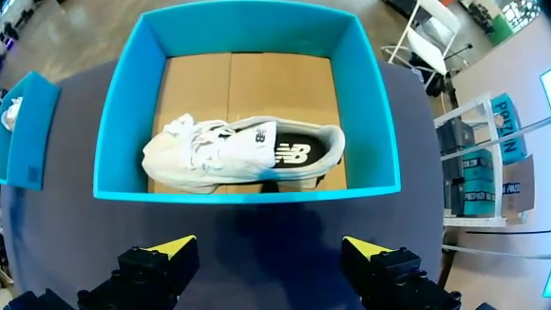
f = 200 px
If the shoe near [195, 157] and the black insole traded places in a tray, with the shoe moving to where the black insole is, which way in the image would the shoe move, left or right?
right

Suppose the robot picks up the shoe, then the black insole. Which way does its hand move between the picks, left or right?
right

